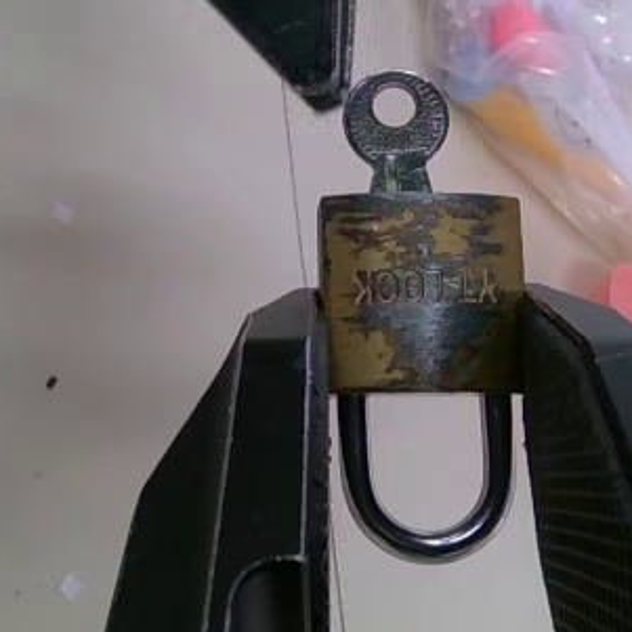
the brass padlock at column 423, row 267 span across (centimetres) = 2
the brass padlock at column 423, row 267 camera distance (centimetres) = 10
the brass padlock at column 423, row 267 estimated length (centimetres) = 6
